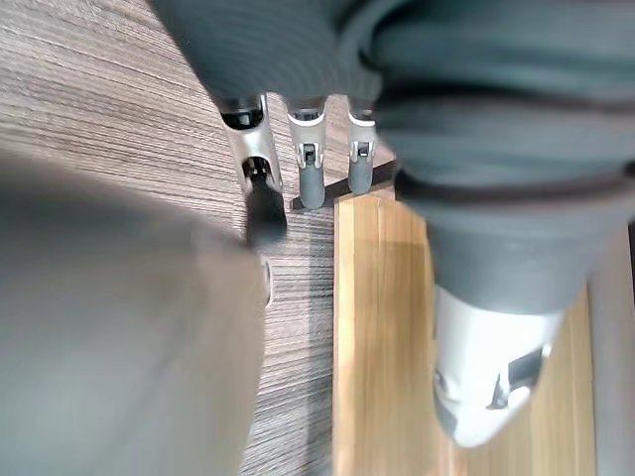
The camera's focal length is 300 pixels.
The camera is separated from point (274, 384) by 19 in.
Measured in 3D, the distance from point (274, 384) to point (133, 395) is 17 in.
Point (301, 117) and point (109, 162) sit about 14 in from each other.
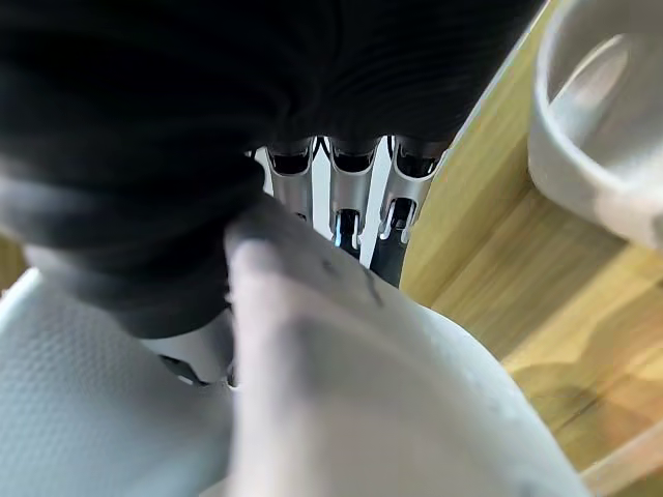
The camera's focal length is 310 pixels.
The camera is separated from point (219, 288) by 3 in.
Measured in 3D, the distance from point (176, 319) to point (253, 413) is 1 in.
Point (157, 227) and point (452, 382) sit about 3 in from each other.
